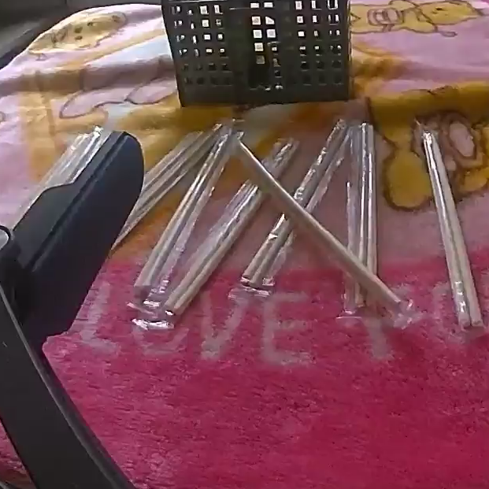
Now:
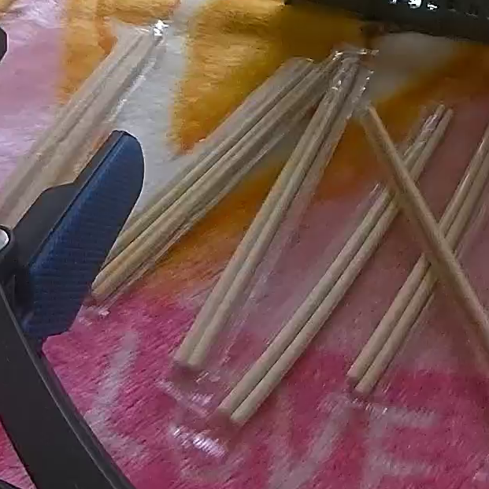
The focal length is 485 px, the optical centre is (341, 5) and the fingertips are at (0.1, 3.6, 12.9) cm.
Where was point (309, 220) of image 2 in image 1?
[210, 208]
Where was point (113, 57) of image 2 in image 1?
[68, 153]
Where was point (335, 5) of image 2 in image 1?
[214, 101]
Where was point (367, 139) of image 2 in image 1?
[241, 162]
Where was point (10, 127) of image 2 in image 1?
[2, 200]
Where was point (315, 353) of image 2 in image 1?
[222, 271]
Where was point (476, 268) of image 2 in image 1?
[322, 215]
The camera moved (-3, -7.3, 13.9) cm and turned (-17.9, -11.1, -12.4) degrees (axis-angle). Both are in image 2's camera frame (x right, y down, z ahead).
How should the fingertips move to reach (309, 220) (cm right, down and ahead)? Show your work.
Same point in image 1: (210, 208)
Lens distortion: large, but it mostly cancels out here
Corrected for the turn = (210, 208) rotated by (17.9, 11.1, 12.4) degrees = (292, 23)
Shift in y = 23 − 220 = -197 px
Pixels from centre = 23 − 5 = 18 px
Depth = (focal length × move down − pixels from centre × move ahead) ÷ shift = (485 × (-7.3) − 18 × 13.9) ÷ (-197) = (-3540.5 − 250.2) ÷ (-197) = -3790.7 ÷ (-197) = 19.2 cm
Right of the camera ≈ -1.3 cm
Down from the camera ≈ 9.2 cm
From the fingertips = (right, down, depth) − fingertips = (-1.3, 9.2, 19.2) − (0.1, 3.6, 12.9) = (-1.4, 5.6, 6.3) cm
Between the fingers? no
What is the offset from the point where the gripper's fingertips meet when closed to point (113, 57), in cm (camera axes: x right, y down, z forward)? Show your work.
Same point in image 1: (68, 153)
Lens distortion: too large to triangulate
Depth ≈ 28.4 cm
Right of the camera ≈ -14.5 cm
Down from the camera ≈ 3.4 cm
From the fingertips = (right, down, depth) − fingertips = (-14.5, 3.4, 28.4) − (0.1, 3.6, 12.9) = (-14.6, -0.2, 15.5) cm
Between the fingers? no
